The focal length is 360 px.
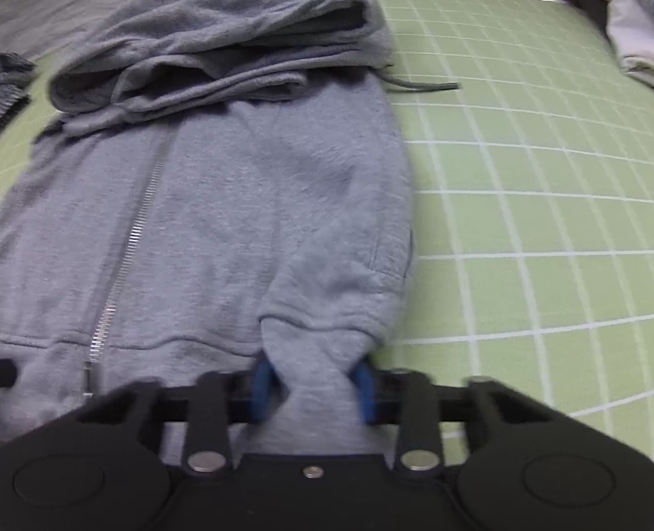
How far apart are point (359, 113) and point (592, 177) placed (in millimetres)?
184

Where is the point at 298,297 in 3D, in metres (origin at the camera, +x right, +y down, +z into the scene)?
(-0.011, 0.012, 0.139)

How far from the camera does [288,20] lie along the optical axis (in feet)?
0.751

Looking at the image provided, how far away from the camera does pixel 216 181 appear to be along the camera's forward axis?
223mm

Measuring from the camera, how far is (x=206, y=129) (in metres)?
0.253

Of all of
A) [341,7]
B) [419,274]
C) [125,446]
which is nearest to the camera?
[125,446]

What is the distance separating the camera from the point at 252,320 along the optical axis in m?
0.173

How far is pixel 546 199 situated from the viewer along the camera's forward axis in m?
0.209

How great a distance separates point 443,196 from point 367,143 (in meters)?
0.057

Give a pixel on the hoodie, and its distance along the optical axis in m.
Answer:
[220,221], 0.205 m

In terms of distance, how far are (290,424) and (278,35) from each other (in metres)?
0.273

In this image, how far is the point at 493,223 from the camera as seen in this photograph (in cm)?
20.2

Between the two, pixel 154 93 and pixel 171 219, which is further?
pixel 154 93

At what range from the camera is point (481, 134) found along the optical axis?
0.796 feet

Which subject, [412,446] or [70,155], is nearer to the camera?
[412,446]

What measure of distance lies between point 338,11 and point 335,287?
216 millimetres

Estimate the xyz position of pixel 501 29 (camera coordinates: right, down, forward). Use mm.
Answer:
(219, -296, 347)

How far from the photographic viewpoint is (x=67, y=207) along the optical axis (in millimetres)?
227
